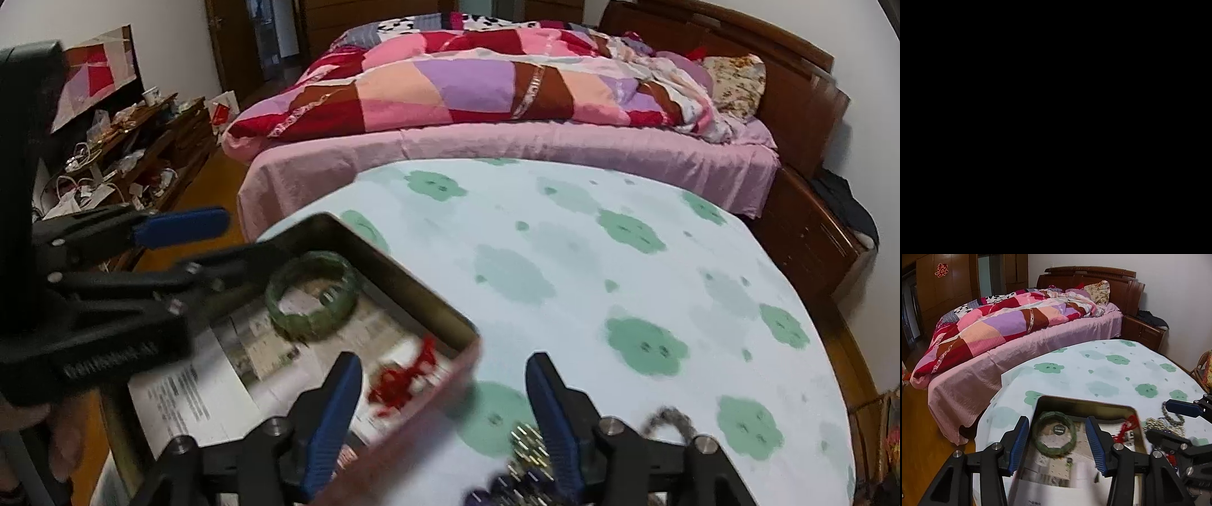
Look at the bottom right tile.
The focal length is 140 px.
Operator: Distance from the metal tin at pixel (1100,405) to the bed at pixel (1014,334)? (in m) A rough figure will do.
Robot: 0.72 m
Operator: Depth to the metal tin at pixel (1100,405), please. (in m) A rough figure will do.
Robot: 0.19 m
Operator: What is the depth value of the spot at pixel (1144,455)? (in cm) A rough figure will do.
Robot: 7 cm
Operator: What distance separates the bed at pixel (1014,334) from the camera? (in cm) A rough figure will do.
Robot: 76 cm
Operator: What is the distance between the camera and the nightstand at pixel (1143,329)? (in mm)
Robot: 1266 mm
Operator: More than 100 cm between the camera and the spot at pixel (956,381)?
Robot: no
